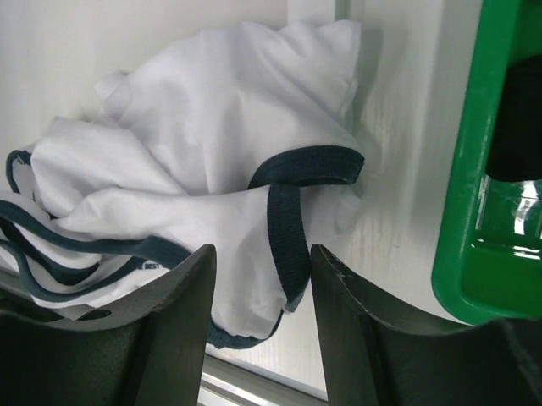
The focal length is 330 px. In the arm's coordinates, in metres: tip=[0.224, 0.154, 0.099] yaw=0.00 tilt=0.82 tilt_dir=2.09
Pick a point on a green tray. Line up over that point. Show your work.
Green tray: pixel (488, 266)
Where the gripper would land: (269, 246)
Error right in the image ≈ 0.094 m
Error up in the image ≈ -0.012 m
Image right, in the arm's axes = (cos(yaw), sin(yaw)) = (cos(0.00), sin(0.00)) = (1.000, 0.000)
Image up, in the arm's axes = (-sin(yaw), cos(yaw)) = (0.000, 1.000)
Move = error right × image right + error up × image up = 0.094 × (1.000, 0.000) + (-0.012) × (0.000, 1.000) = (0.094, -0.012) m
Goal = tip + move = (0.224, 0.154) + (0.094, -0.012) = (0.318, 0.142) m
Distance to move = √(0.094² + (-0.012)²) = 0.095 m
Lined up before moving (within 0.02 m)? 0.095 ≥ 0.02, so no
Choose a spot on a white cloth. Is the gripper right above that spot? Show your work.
White cloth: pixel (175, 145)
Where the gripper would land: (269, 246)
Error right in the image ≈ -0.075 m
Error up in the image ≈ 0.045 m
Image right, in the arm's axes = (cos(yaw), sin(yaw)) = (cos(0.00), sin(0.00)) = (1.000, 0.000)
Image up, in the arm's axes = (-sin(yaw), cos(yaw)) = (0.000, 1.000)
Move = error right × image right + error up × image up = -0.075 × (1.000, 0.000) + 0.045 × (0.000, 1.000) = (-0.075, 0.045) m
Goal = tip + move = (0.224, 0.154) + (-0.075, 0.045) = (0.149, 0.199) m
Distance to move = √((-0.075)² + 0.045²) = 0.087 m
Lined up (within 0.02 m)? 0.087 ≥ 0.02, so no
